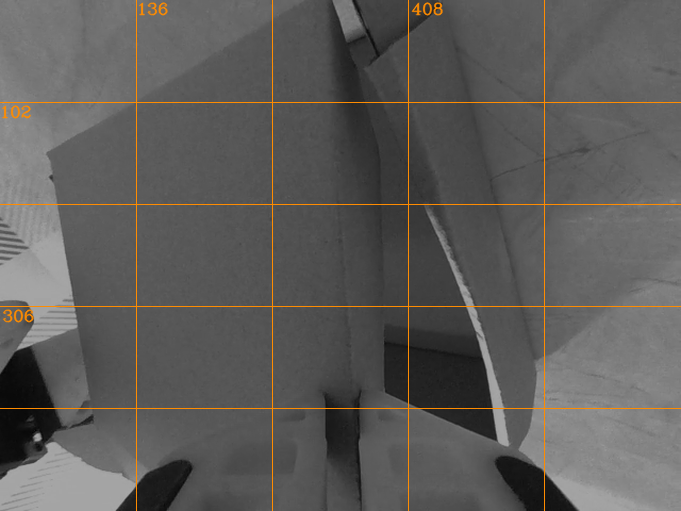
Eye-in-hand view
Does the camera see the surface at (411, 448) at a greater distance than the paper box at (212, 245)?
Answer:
No
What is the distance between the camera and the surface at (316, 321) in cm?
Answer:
9.2 centimetres
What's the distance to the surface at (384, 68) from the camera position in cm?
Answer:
8.8 centimetres
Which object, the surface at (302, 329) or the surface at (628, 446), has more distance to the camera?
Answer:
The surface at (628, 446)
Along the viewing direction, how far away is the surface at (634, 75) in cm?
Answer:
9.4 centimetres
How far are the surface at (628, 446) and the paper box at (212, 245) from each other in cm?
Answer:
18.2 centimetres
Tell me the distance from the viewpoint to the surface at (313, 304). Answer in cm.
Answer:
9.2 centimetres
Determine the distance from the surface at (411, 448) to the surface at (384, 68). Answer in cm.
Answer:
7.4 centimetres
